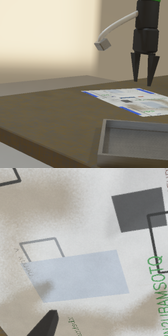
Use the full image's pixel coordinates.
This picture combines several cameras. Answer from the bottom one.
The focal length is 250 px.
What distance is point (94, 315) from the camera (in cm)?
20.7

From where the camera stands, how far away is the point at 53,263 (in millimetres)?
181

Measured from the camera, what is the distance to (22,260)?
0.19m

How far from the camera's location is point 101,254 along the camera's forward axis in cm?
16.8

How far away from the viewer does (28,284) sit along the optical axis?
19.9cm

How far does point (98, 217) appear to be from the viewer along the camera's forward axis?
15.2 cm

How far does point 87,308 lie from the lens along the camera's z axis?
203 mm
